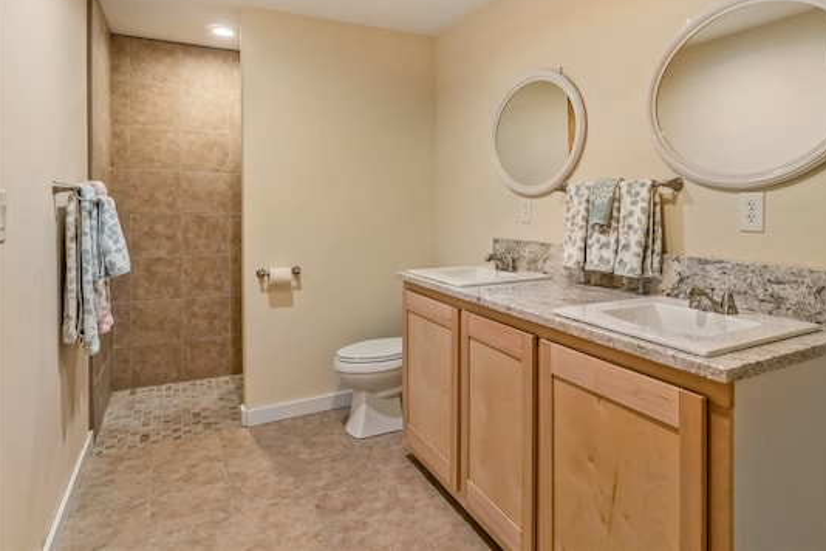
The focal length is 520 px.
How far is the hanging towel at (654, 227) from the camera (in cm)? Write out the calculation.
Edge pixels: (657, 185), (648, 279)
Physical size ≈ 33.3 cm
Size in pixels = √((657 - 648)² + (279 - 185)²) = 94 px
Depth = focal length × physical size / size in pixels = 520 × 33.3 / 94 = 184.2 cm
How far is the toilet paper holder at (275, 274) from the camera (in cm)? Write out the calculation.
Edge pixels: (256, 276), (300, 273)
Physical size ≈ 25.1 cm
Size in pixels = √((300 - 256)² + (276 - 273)²) = 44 px
Depth = focal length × physical size / size in pixels = 520 × 25.1 / 44 = 296.6 cm
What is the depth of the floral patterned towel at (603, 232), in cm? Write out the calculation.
Edge pixels: (606, 180), (600, 273)
Physical size ≈ 35.4 cm
Size in pixels = √((606 - 600)² + (273 - 180)²) = 93 px
Depth = focal length × physical size / size in pixels = 520 × 35.4 / 93 = 197.9 cm
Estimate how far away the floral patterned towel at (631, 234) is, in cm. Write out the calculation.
Edge pixels: (637, 179), (630, 277)
Physical size ≈ 35.3 cm
Size in pixels = √((637 - 630)² + (277 - 179)²) = 98 px
Depth = focal length × physical size / size in pixels = 520 × 35.3 / 98 = 187.3 cm
